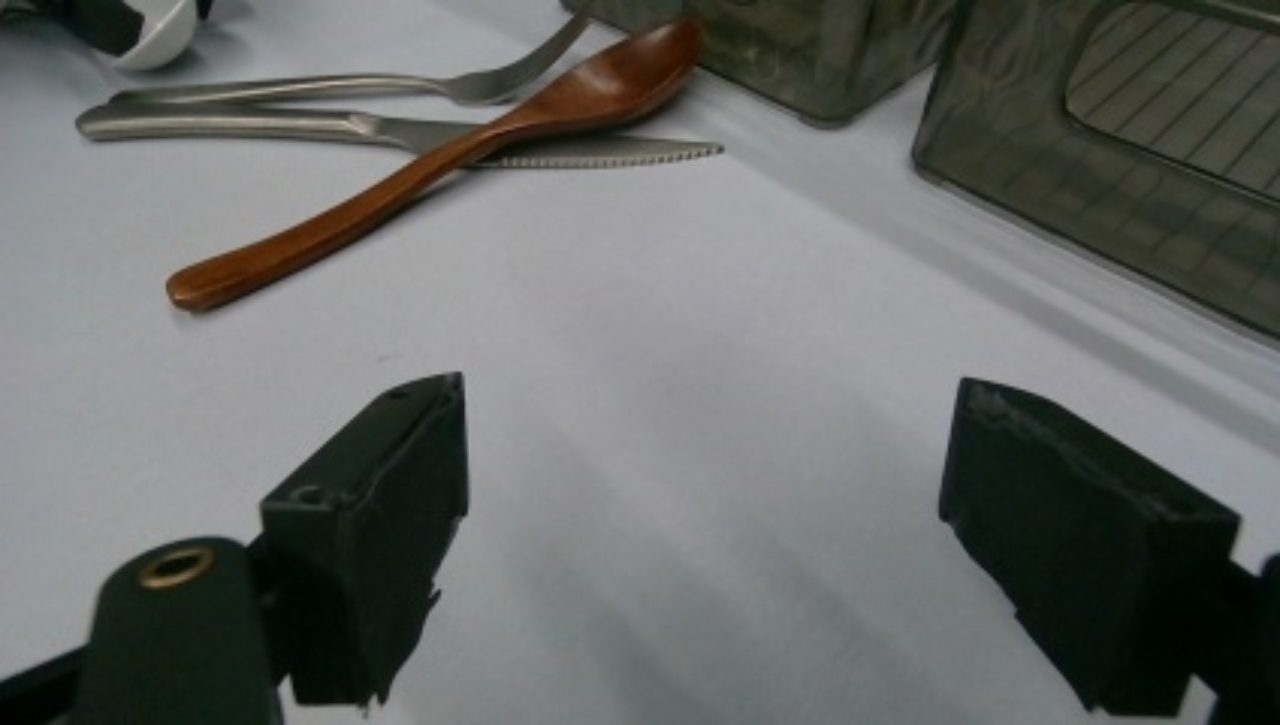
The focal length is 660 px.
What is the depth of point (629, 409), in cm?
15.1
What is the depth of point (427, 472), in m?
0.08
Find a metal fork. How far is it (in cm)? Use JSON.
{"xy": [487, 86], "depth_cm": 23.9}
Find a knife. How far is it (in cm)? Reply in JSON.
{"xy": [122, 119], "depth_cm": 23.5}
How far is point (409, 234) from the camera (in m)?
0.20
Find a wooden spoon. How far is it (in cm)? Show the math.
Location: (623, 83)
Endpoints: (180, 303), (698, 44)
Span in pixels = √((698 − 180)² + (303 − 44)²) = 579 px
True span ≈ 17.6 cm
Depth = focal length × true span ÷ span in pixels = 660 × 17.6 ÷ 579 = 20.1 cm
